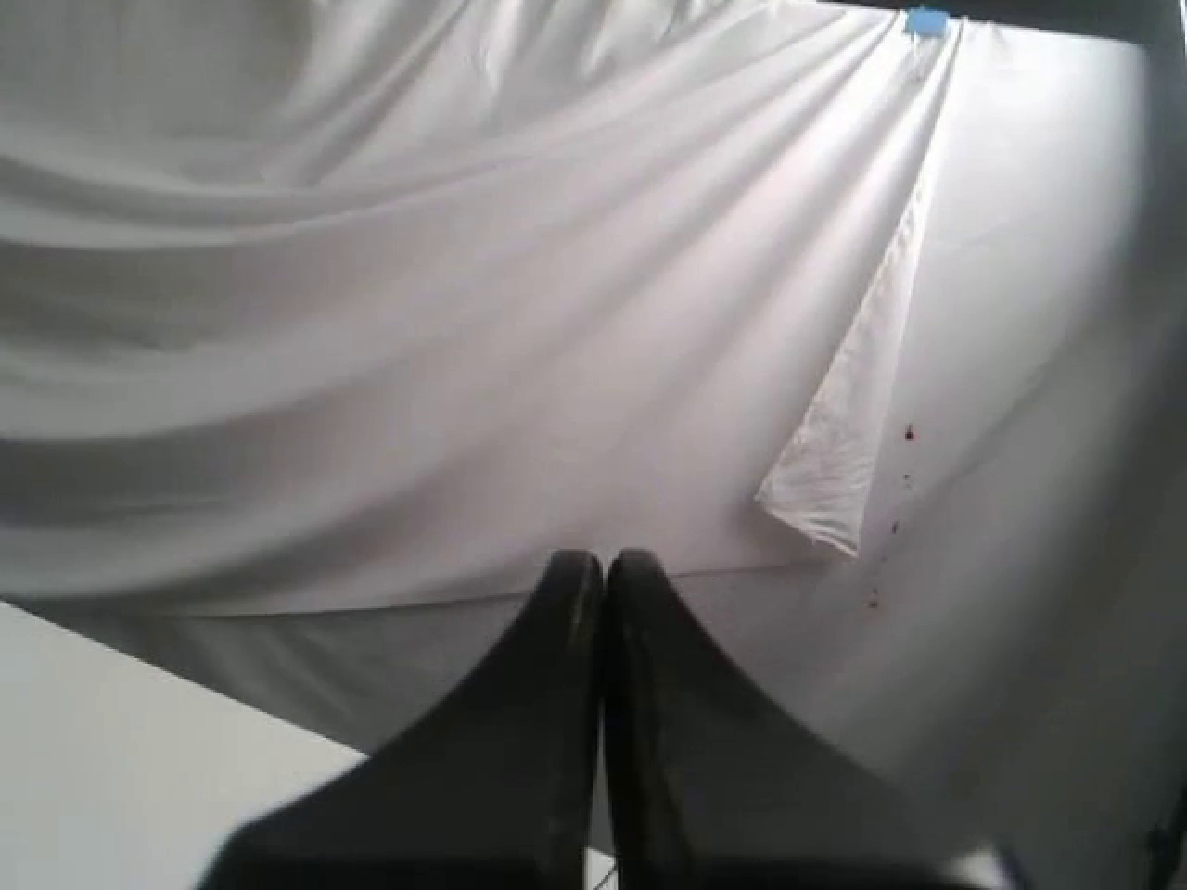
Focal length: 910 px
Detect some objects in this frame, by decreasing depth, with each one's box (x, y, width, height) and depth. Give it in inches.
- white fabric sheet: [0, 0, 959, 612]; 55.4 in
- white fabric sheet: [54, 26, 1133, 864]; 48.8 in

